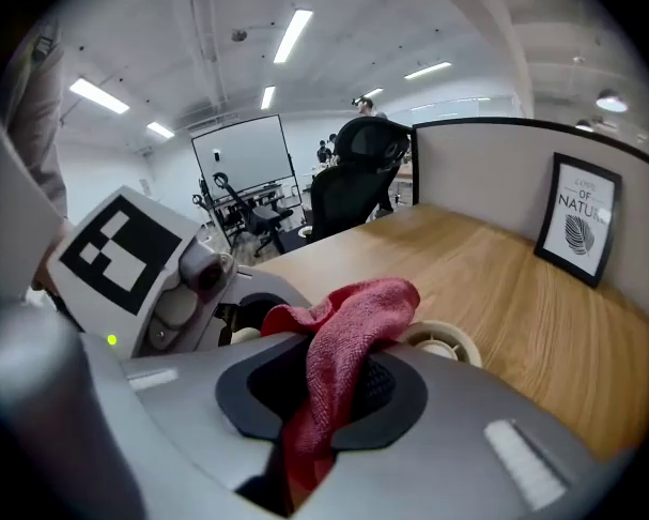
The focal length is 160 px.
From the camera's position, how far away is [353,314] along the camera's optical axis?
0.303ft

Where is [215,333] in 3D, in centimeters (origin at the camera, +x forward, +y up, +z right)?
(9.2, -5.0, -7.3)

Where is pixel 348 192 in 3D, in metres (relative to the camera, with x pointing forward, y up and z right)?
(0.563, 0.252, 0.087)

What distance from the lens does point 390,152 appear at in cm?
45.2

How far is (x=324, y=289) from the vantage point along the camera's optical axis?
0.23m

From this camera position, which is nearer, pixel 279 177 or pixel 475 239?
pixel 475 239

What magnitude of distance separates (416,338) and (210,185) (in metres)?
2.54

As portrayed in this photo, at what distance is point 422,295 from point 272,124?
2.54 m

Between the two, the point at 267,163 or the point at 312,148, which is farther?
the point at 312,148

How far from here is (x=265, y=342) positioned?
0.271 feet

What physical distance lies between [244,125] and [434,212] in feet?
7.97

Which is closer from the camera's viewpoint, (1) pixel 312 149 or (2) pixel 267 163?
(2) pixel 267 163

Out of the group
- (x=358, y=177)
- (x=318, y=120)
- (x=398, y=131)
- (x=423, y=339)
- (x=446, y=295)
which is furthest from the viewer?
(x=318, y=120)

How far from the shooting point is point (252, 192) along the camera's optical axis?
6.867 ft

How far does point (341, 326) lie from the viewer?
0.09 metres

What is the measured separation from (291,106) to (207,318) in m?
6.07

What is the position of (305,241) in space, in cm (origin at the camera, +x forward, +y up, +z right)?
(110.0, 12.9, -13.3)

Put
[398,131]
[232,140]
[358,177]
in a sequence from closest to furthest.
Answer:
1. [398,131]
2. [358,177]
3. [232,140]

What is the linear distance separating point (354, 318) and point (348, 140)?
49.5 centimetres

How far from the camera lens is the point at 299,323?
0.335 ft

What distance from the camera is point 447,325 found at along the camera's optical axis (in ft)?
0.34

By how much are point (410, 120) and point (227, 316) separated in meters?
5.81

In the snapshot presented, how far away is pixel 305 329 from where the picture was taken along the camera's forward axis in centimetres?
10.0
